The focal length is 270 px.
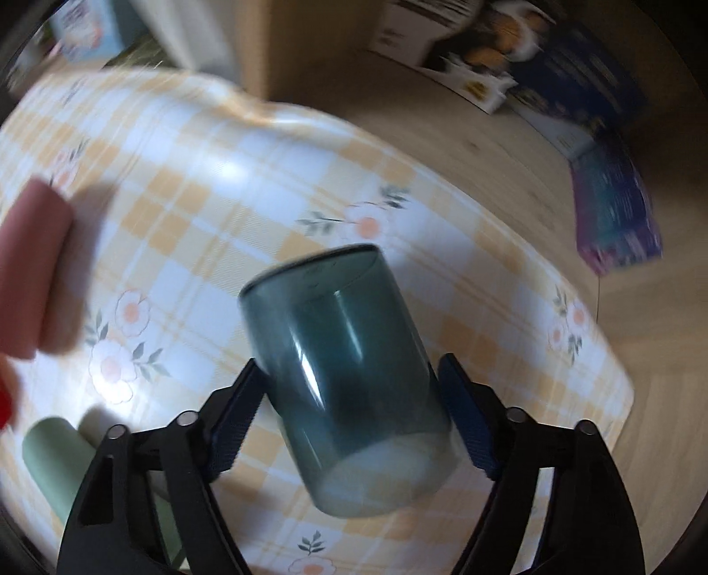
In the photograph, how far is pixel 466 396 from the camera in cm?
8.2

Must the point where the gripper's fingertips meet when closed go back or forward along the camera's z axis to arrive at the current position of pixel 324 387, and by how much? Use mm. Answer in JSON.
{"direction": "back", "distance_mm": 45}

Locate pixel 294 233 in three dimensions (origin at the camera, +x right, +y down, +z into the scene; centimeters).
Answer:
(-3.0, -3.4, 14.9)

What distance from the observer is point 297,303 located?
8.8cm

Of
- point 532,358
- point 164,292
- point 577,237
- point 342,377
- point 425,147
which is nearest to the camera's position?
point 342,377

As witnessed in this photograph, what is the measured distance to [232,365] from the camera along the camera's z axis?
12.9 cm

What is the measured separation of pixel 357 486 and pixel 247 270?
0.382ft

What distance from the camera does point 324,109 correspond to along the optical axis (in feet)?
0.66

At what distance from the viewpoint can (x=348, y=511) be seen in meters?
0.08

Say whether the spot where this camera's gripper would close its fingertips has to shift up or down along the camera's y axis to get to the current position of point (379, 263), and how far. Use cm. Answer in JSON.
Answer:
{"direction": "up", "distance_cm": 4.7}

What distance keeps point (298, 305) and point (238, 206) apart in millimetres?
92

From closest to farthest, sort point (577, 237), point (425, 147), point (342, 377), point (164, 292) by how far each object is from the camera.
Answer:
point (342, 377)
point (164, 292)
point (425, 147)
point (577, 237)

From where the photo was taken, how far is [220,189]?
14.3 centimetres

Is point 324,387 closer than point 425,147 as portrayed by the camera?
Yes

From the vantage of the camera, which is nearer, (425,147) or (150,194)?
(150,194)

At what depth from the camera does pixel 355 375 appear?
0.276 ft

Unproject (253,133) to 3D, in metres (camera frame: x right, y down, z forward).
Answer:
(-0.062, -0.104, 0.148)

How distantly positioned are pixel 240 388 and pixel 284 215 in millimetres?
99

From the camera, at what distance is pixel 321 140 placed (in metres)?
0.15

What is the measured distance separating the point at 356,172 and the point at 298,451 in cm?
15.2

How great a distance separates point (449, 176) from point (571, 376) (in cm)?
21.4

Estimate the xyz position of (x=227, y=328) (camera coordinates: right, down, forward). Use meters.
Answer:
(-0.063, 0.018, 0.132)

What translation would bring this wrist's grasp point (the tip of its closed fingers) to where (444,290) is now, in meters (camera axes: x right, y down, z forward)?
(0.058, -0.038, 0.033)

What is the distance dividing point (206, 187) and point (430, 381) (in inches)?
6.27

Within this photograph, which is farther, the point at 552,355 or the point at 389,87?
the point at 389,87

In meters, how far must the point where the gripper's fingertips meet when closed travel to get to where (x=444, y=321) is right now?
0.07

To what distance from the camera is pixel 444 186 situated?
0.17 m
